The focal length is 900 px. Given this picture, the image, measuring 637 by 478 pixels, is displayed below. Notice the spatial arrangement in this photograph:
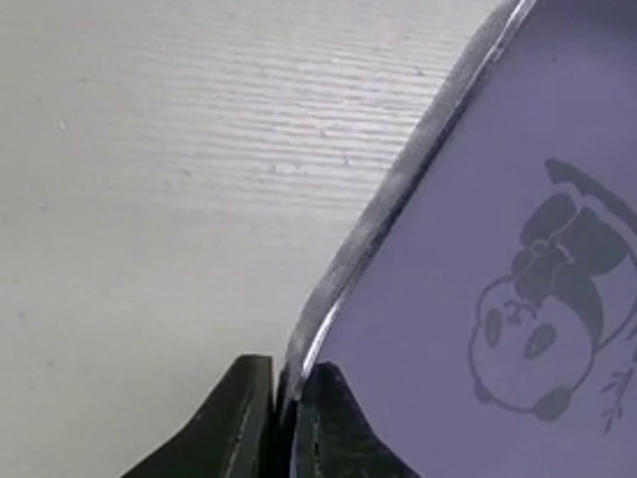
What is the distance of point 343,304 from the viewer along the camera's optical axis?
0.156 meters

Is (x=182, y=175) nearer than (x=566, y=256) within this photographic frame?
No

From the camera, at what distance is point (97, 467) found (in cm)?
33.4

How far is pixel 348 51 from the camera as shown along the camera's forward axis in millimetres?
372

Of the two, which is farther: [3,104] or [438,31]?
[438,31]

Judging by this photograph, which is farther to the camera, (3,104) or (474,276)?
(3,104)

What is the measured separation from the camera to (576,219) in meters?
0.179

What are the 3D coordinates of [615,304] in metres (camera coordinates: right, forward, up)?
(0.062, 0.188, -0.014)

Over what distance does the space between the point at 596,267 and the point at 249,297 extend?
18.9 cm

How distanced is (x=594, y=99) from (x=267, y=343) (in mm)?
204

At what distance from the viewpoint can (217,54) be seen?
36.1 centimetres

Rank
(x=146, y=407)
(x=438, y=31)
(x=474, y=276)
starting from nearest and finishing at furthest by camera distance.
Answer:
(x=474, y=276) < (x=146, y=407) < (x=438, y=31)

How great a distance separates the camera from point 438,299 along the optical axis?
0.168m

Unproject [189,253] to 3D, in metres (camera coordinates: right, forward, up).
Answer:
(-0.050, 0.350, -0.006)

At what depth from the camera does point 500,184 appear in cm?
16.9

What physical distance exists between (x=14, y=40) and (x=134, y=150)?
0.061 meters

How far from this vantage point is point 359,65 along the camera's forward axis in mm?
372

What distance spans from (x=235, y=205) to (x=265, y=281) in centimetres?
3.2

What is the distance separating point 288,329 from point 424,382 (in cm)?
18.6

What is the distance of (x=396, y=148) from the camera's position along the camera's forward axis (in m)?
0.371

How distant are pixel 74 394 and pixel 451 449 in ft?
0.654

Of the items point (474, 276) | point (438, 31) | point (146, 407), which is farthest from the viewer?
point (438, 31)

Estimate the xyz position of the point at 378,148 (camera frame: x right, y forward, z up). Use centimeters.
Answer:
(2.4, 37.0, 3.7)
